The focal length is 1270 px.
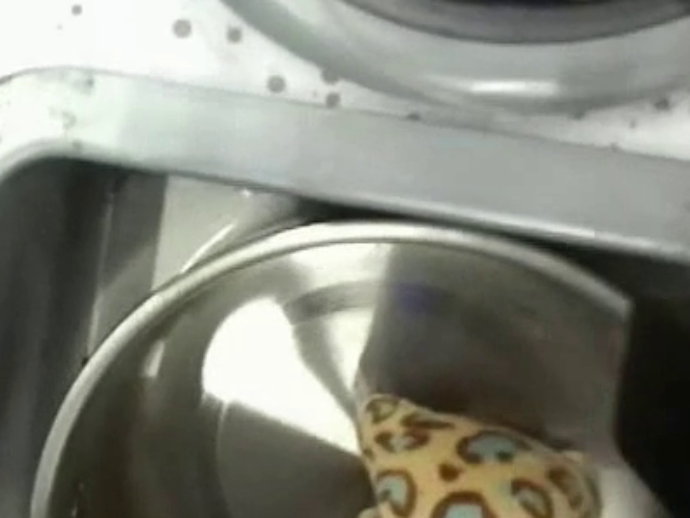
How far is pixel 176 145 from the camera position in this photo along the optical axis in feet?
0.660

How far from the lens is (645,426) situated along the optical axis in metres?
0.165

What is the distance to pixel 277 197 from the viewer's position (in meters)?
0.215

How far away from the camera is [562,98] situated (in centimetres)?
19.5

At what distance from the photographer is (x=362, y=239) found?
0.206m

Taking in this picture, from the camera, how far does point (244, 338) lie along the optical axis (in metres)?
0.223

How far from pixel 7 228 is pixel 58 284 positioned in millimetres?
16

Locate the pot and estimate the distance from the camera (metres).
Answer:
[233, 461], 0.232 metres

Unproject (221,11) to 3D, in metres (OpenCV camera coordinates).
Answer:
(-0.019, -0.039, 0.201)

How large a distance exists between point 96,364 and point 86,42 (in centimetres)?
5.4

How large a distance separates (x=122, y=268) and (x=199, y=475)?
4.1 centimetres

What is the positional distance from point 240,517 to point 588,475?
2.41 inches

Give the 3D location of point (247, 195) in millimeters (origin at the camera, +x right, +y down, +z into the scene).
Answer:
(-17, -11, 216)

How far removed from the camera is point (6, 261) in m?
0.212

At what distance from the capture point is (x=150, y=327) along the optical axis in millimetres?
212
